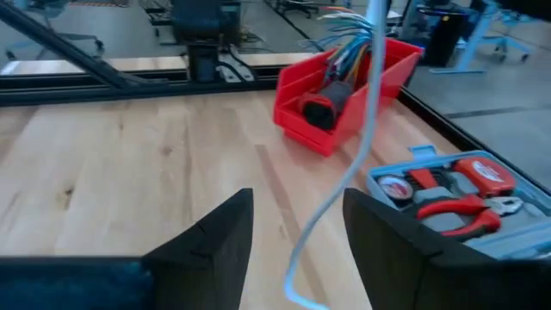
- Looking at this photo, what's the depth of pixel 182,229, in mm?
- around 280 mm
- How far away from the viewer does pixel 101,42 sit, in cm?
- around 233.7 cm
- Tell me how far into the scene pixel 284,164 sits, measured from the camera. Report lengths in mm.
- around 368 mm
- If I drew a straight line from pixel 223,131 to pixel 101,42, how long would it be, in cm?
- around 253.7 cm
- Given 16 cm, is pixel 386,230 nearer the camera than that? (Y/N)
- Y
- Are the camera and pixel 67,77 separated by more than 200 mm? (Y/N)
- Y
